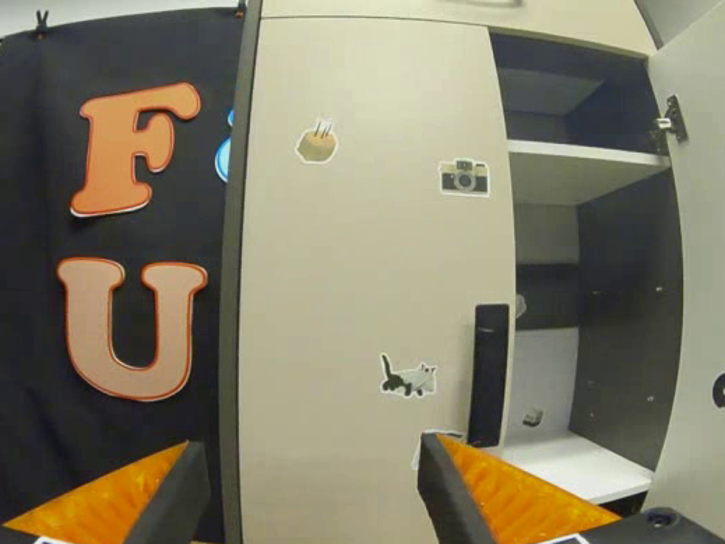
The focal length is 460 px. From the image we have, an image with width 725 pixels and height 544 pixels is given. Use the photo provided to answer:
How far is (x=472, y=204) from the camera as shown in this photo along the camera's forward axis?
408 millimetres

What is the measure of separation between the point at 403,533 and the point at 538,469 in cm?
26.9

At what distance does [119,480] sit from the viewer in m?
0.107

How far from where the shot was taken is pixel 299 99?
1.332ft

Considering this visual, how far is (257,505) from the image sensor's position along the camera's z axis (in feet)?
1.259

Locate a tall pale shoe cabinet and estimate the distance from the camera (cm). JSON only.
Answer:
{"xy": [380, 319], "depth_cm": 39.7}

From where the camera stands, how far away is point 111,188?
0.817 metres

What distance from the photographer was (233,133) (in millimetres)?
400

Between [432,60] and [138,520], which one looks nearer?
[138,520]

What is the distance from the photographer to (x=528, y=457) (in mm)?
611

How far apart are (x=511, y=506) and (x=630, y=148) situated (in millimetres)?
608

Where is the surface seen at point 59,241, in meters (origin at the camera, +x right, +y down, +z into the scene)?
(-0.650, -0.065, 0.802)

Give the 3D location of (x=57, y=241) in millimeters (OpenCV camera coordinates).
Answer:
(-654, -65, 801)

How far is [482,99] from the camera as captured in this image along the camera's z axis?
0.417 meters

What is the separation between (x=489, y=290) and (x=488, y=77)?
25.0cm

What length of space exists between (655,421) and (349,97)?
580 mm

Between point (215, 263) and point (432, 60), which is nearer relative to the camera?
point (432, 60)

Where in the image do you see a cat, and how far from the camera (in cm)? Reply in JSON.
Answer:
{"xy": [408, 376], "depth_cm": 39.6}

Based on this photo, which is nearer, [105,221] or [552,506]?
[552,506]
